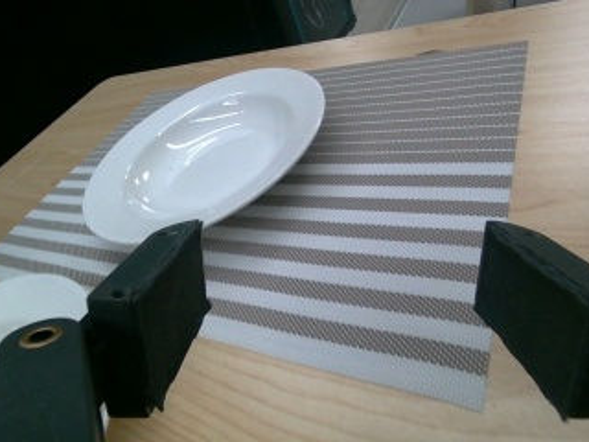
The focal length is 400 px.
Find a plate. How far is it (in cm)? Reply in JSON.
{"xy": [212, 150], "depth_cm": 36.8}
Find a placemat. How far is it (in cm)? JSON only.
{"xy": [339, 262], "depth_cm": 23.9}
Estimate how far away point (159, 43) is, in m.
1.409
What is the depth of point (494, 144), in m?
0.258
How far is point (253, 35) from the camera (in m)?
1.428
